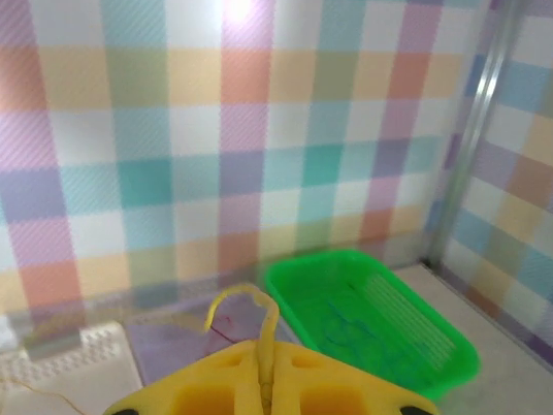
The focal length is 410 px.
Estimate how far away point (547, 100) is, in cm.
79.1
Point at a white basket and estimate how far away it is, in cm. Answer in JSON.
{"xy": [95, 374], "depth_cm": 68.7}
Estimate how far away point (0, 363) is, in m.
0.61
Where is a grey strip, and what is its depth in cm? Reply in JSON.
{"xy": [512, 7], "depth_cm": 79.9}
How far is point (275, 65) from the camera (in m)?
0.69
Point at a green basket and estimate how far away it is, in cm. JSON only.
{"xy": [343, 301], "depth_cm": 89.2}
